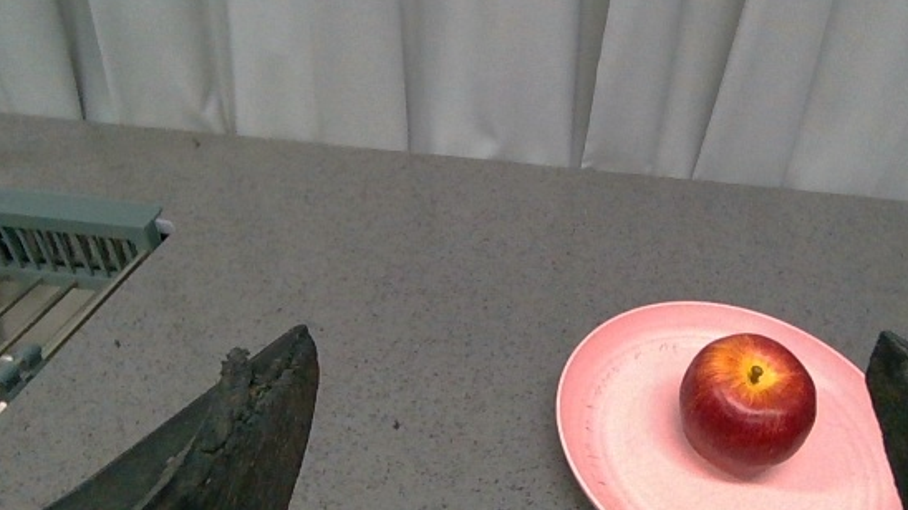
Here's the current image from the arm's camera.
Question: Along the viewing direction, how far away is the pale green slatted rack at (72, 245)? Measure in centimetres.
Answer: 63.2 centimetres

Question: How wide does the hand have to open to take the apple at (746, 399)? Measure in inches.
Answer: 3.0 inches

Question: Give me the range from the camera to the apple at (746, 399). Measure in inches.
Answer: 15.1 inches

